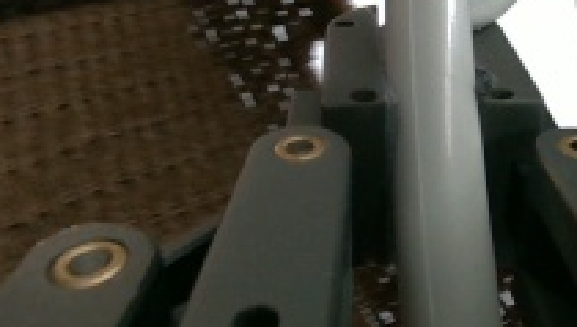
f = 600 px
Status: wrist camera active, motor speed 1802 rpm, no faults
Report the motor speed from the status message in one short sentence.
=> The motor speed is 1802 rpm.
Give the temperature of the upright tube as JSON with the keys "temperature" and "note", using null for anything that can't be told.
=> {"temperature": null, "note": "The tube's temperature can't be told from a photo."}
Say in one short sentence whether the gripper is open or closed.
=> I can't tell whether the gripper is open or closed, because its fingertips aren't clearly visible.
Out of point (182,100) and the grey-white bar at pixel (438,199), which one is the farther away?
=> point (182,100)
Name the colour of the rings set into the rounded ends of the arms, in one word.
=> Gold
